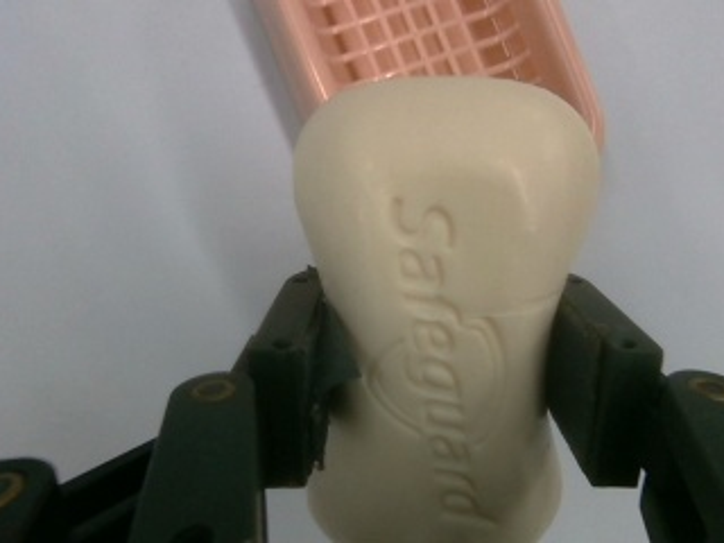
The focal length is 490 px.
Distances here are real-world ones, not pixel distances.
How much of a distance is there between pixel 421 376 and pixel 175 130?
0.428 feet

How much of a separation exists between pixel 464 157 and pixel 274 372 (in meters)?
0.042

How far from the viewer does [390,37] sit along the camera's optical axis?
171 millimetres

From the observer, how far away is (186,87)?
169mm

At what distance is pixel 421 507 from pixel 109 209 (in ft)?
0.448

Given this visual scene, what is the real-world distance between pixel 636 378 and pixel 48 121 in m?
0.181

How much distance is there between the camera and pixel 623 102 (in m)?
0.190

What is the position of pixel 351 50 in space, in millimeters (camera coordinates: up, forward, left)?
(76, 169, 3)

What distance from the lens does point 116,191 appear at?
16.5 centimetres

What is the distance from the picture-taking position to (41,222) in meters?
0.162

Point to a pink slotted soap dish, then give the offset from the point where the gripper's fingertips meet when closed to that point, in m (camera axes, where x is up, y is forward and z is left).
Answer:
(442,44), offset (0.088, 0.062, -0.014)

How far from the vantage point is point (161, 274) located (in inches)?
6.53

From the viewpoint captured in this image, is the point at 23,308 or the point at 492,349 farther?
the point at 23,308

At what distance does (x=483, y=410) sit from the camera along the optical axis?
0.266 ft

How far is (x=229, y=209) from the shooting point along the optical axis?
16.9 cm

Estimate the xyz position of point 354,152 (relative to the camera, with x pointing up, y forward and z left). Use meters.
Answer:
(0.018, 0.076, 0.001)

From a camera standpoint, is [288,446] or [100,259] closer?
[288,446]
